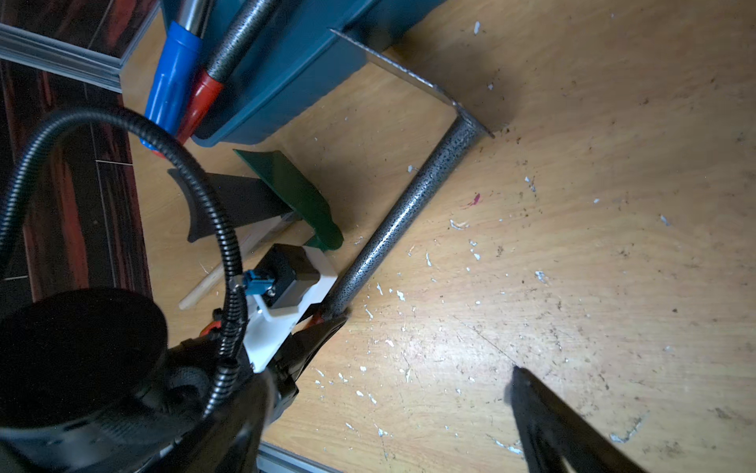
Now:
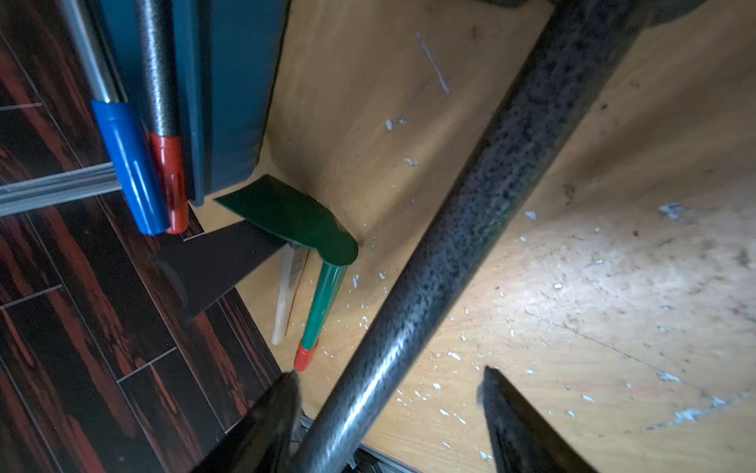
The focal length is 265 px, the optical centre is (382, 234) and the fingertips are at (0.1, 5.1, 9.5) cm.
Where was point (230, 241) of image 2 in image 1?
[234, 190]
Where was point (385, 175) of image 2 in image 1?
[390, 197]
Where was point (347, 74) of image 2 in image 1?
[393, 124]
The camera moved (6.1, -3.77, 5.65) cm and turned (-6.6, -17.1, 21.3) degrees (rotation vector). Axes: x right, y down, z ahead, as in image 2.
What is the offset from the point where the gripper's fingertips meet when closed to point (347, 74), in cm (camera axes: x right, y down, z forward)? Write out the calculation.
Match in image 1: (393, 124)
Lens distortion: small
With the camera's turn undone = (393, 124) rotated by (6.6, 17.1, -21.3) degrees = (425, 71)
Disparity in x = 425 - 347 = 78 px
Pixels from centre = 425 - 382 = 43 px
Depth = (focal length * move right - pixels from centre * move ahead) / disparity = (265 * 6.1 - 43 * 5.65) / 78 = (1616.5 - 242.95) / 78 = 1373.55 / 78 = 17.6 cm
Right of the camera ~ -2.4 cm
Down from the camera ~ -9.9 cm
Offset = (right, down, depth) - fingertips = (-2.4, -9.9, 17.6) - (0.1, 5.1, 9.5) = (-2.5, -15.0, 8.1) cm
Between the fingers? no
